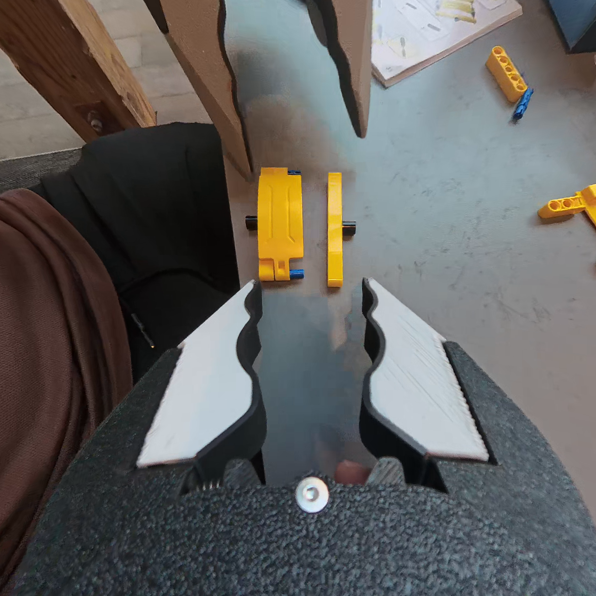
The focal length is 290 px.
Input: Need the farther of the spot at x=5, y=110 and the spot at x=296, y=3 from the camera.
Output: The spot at x=5, y=110.
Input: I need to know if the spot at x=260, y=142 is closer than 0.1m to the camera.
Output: No.
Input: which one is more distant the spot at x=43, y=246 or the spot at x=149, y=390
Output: The spot at x=43, y=246.
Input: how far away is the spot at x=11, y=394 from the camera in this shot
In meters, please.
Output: 0.175m.
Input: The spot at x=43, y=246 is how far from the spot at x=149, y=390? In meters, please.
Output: 0.241m.
